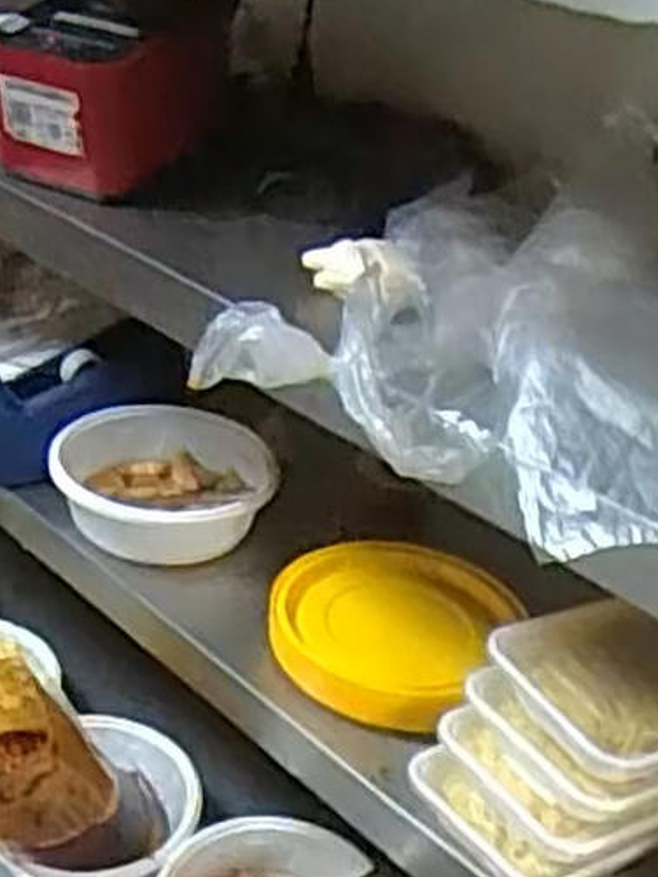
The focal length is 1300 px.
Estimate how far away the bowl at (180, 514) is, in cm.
99.4
